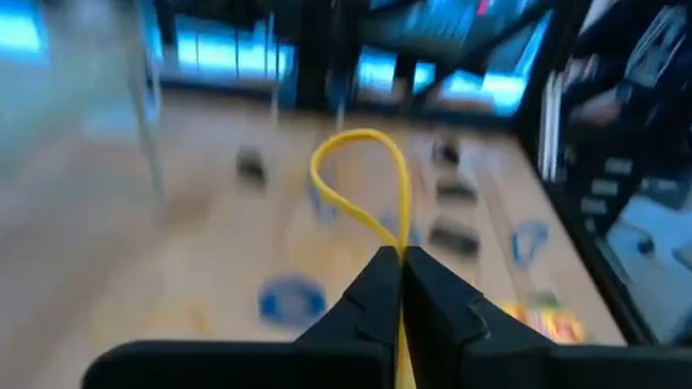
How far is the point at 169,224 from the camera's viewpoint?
0.416 metres

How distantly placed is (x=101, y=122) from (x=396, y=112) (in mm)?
442

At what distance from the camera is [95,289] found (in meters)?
0.344

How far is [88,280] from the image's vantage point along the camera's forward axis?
1.153ft

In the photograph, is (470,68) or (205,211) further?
(470,68)

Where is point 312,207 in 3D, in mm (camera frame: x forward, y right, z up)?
(462, -38, -16)

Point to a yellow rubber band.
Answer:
(361,180)

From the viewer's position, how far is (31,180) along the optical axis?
1.490 ft

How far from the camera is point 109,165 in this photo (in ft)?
1.608

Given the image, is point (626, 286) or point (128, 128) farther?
point (128, 128)

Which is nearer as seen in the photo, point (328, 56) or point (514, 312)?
point (514, 312)

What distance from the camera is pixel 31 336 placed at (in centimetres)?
30.5

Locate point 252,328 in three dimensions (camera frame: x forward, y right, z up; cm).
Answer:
(32.7, -7.7, -11.1)

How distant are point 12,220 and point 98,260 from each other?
113 mm

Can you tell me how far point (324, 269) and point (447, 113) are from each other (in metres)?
0.404

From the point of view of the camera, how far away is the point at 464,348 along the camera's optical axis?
5.7cm

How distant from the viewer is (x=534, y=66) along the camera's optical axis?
0.583m

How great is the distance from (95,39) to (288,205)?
11.24 inches
